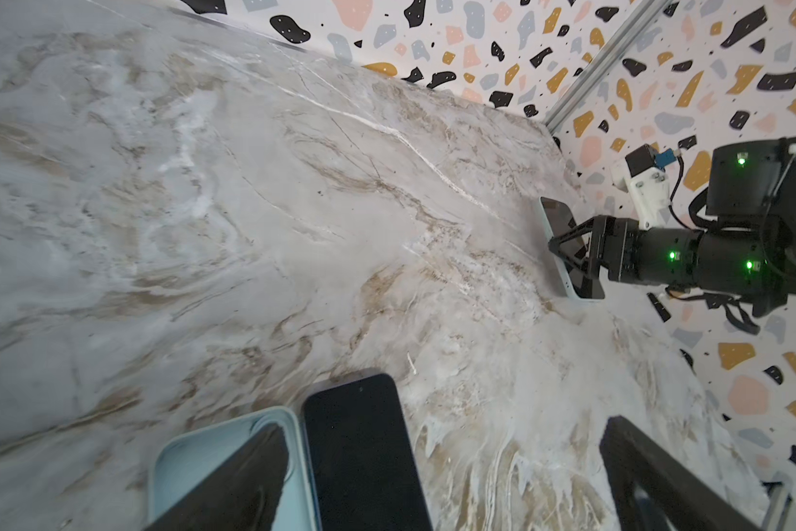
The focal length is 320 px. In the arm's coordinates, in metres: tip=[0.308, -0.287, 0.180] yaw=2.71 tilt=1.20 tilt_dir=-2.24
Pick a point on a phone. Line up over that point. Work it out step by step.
Phone: at (364, 469)
Going straight down, the gripper lands at: (303, 493)
Offset right in the picture ~ 0.036 m
Offset up in the picture ~ 0.013 m
Picture right, in the arm's axes = (cos(yaw), sin(yaw)) = (cos(2.71), sin(2.71)) = (-0.908, 0.418)
Picture up, in the arm's axes = (-sin(yaw), cos(yaw)) = (-0.418, -0.908)
Move = offset right * picture right + offset up * picture up = 0.036 * (-0.908, 0.418) + 0.013 * (-0.418, -0.908) = (-0.038, 0.003) m
New position = tip + move = (0.308, -0.287) + (-0.038, 0.003) = (0.270, -0.284) m
Length of the move = sqrt((-0.038)**2 + 0.003**2) = 0.038 m
Lined up before moving (within 0.02 m)? 0.038 >= 0.02, so no
